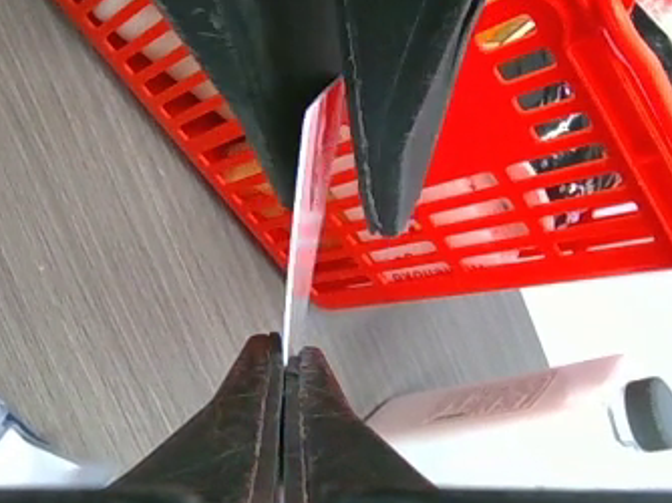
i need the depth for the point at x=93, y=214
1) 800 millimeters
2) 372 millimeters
2
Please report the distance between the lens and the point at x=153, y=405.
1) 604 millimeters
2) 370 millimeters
2
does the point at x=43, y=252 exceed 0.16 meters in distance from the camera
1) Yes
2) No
1
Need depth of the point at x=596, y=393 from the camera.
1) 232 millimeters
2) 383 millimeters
2
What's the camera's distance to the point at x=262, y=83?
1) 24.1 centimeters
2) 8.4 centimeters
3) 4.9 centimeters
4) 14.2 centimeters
4
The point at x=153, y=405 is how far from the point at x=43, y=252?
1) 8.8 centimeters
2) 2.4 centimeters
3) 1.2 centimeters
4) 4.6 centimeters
1
